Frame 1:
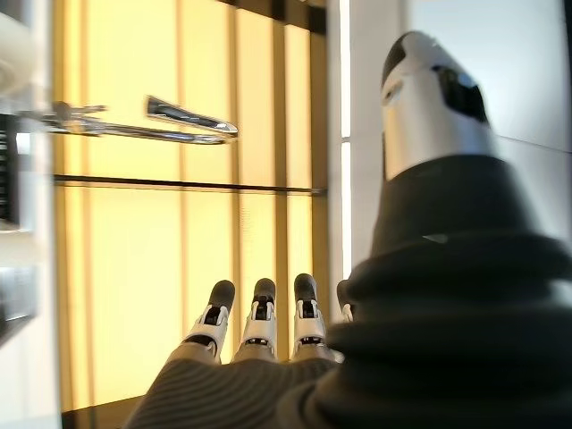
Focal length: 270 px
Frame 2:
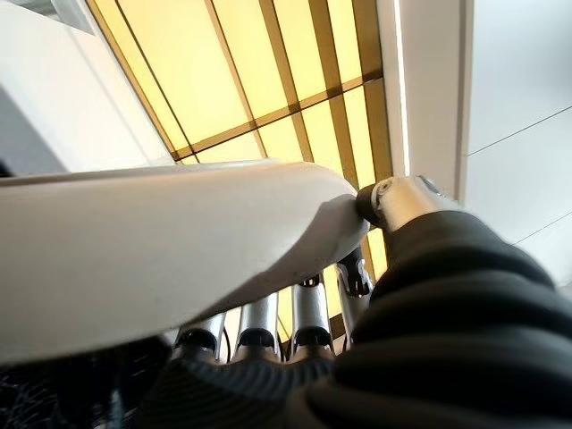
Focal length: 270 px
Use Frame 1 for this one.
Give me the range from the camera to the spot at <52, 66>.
About 588 millimetres.

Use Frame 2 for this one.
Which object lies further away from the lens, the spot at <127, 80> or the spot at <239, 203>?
The spot at <127, 80>.

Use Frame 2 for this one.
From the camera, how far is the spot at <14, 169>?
About 230 millimetres.

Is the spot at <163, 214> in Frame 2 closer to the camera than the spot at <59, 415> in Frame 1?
Yes.

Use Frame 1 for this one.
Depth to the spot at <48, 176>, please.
About 582 millimetres.

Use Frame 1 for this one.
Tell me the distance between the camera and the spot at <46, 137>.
About 578 millimetres.

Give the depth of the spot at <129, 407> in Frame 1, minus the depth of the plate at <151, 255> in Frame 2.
572 millimetres.

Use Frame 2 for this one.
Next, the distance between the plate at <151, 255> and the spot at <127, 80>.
About 780 millimetres.

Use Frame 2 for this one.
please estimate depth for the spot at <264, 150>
About 865 millimetres.

